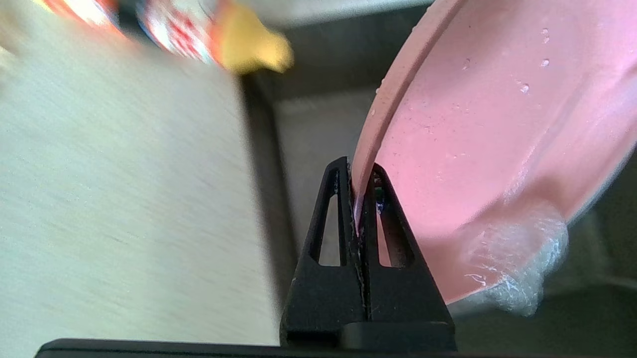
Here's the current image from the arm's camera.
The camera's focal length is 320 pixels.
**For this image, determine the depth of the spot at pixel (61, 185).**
roughly 307 mm

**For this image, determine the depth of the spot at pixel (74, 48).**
roughly 309 mm

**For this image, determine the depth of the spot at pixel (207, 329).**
roughly 304 mm

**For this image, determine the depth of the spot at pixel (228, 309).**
roughly 302 mm

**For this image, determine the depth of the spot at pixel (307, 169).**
roughly 498 mm

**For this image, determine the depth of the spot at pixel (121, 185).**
roughly 306 mm

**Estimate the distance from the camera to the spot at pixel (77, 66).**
roughly 307 mm

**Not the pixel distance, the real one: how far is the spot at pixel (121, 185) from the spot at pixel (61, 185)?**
roughly 57 mm

